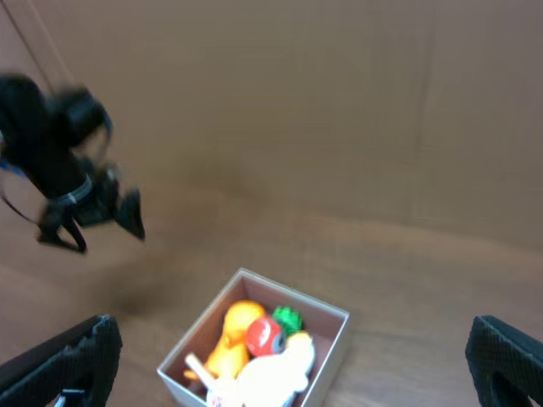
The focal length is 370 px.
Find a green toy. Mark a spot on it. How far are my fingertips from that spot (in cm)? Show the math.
Where the fingertips would meet: at (286, 336), depth ≈ 9.5 cm
Green toy: at (286, 315), depth ≈ 57.3 cm
Ahead = object depth − fingertip depth = 57.3 − 9.5 = 47.8 cm
Right of the fingertips ≈ -0.1 cm
Down from the fingertips ≈ 14.3 cm
Straight-line distance = √(ahead² + right² + down²) = √(47.8² + (-0.1)² + 14.3²) = 49.9 cm
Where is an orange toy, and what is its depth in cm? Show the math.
Location: (229, 357)
Edge pixels: (220, 378), (252, 302)
Span in the image = √((252 − 220)² + (378 − 302)²) = 82 px
True span ≈ 12.1 cm
Distance from the camera = focal length × true span / span in the image = 370 × 12.1 / 82 = 54.6 cm
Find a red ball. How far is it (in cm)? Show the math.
Location: (264, 338)
Edge pixels: (259, 317), (268, 354)
Span in the image = √((268 − 259)² + (354 − 317)²) = 38 px
True span ≈ 5.2 cm
Distance from the camera = focal length × true span / span in the image = 370 × 5.2 / 38 = 50.6 cm
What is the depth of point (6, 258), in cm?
83.5
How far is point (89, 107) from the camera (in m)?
0.48
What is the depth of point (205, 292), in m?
0.69
